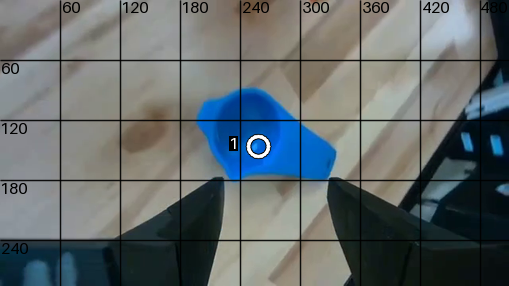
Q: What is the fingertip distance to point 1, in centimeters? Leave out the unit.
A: 7.0
